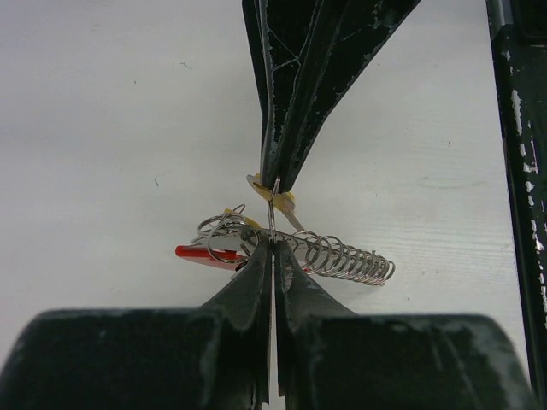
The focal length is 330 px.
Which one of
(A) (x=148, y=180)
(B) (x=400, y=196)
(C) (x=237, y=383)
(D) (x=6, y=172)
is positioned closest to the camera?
(C) (x=237, y=383)

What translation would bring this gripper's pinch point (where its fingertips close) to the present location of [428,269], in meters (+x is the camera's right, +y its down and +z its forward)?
(0.119, 0.031, 0.108)

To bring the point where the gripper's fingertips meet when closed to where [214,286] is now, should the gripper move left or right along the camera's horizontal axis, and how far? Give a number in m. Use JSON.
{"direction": "left", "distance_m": 0.050}

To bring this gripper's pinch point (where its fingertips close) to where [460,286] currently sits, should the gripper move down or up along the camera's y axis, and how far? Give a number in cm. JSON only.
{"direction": "down", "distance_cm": 4.3}

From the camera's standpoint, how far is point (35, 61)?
39.0 cm

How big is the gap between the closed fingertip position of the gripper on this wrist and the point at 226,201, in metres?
0.157

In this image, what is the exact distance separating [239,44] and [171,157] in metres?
0.147

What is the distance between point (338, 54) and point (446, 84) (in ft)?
0.897

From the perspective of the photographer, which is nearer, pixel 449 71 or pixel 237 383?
pixel 237 383

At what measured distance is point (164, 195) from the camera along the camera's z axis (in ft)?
1.011

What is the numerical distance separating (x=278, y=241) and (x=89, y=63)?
1.202 ft

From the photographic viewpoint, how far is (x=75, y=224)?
309 mm

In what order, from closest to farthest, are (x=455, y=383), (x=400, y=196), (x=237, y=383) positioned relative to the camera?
(x=455, y=383) → (x=237, y=383) → (x=400, y=196)

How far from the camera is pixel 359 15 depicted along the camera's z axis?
3.23 inches

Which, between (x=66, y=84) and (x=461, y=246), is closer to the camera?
(x=461, y=246)

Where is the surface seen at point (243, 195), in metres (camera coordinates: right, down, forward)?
(-0.032, -0.008, 0.298)

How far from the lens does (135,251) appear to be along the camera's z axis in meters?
0.292

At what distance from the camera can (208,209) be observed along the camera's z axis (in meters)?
0.297

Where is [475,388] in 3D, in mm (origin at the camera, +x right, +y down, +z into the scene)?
(17, 16, 29)

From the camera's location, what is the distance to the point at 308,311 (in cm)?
7.4

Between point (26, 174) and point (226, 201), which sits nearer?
point (226, 201)

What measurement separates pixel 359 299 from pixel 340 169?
0.111m

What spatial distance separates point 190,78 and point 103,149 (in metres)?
0.115

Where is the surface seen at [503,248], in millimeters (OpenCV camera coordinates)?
(175, 35, 256)

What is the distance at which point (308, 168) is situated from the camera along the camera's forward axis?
0.983 feet

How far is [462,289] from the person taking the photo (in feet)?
0.819

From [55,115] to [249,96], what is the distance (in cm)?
21.3
